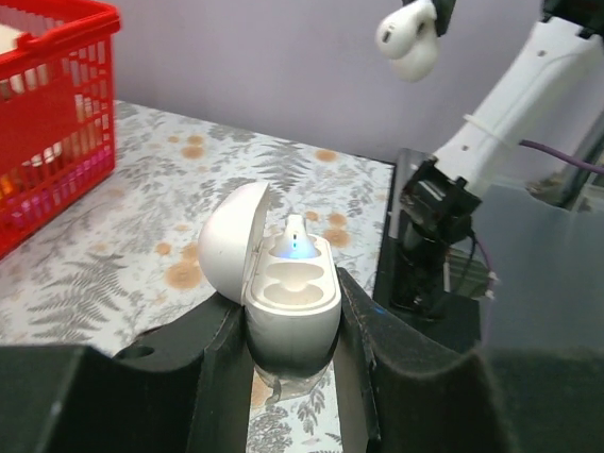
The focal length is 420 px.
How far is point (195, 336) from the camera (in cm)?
8.3
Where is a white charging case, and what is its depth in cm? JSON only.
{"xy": [286, 285], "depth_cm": 10.8}
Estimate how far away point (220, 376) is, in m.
0.071
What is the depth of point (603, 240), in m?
0.681
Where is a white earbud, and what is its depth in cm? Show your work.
Pixel: (412, 39)
Endpoints: (397, 11), (431, 70)
Size in pixels = sqrt((431 - 397)^2 + (70 - 11)^2) = 68 px
Physical size: about 2.3 cm
Distance = focal length * physical size / size in pixels = 420 * 2.3 / 68 = 14.2 cm
